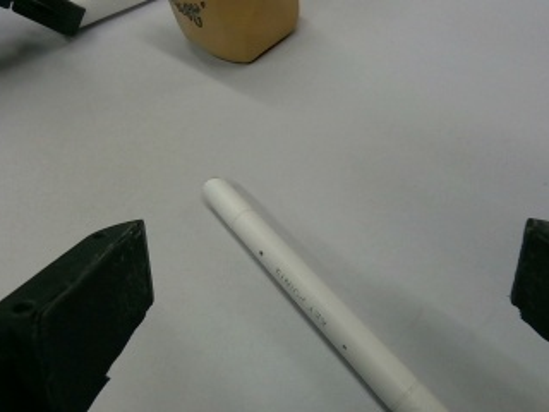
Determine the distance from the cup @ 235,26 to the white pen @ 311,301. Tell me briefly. Best guess: 160 mm.
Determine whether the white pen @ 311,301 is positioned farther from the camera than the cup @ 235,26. nope
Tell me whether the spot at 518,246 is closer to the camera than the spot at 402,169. yep
